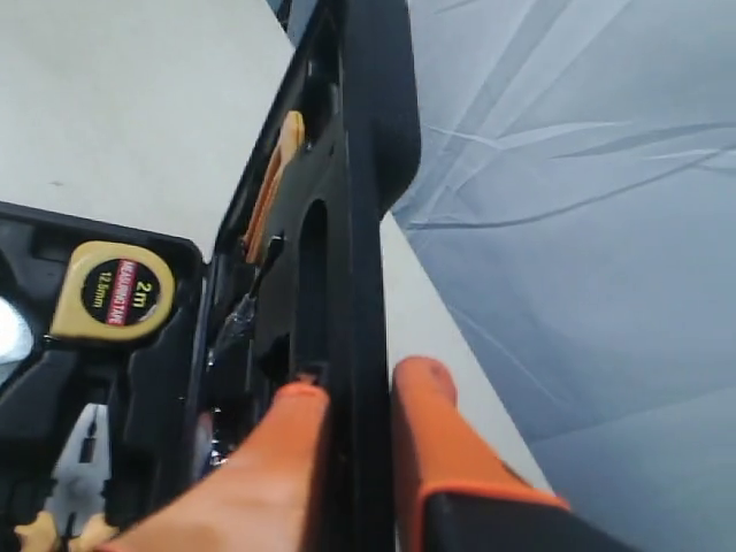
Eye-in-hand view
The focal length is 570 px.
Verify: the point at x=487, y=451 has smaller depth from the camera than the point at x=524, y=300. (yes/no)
Yes.
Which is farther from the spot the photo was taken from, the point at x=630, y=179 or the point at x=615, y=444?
point at x=615, y=444
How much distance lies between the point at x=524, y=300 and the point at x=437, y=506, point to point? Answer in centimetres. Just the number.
46.0
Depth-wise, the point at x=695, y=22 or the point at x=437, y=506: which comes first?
point at x=437, y=506
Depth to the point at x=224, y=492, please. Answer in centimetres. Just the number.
7.1
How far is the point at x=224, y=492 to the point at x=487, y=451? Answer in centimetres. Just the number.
3.7
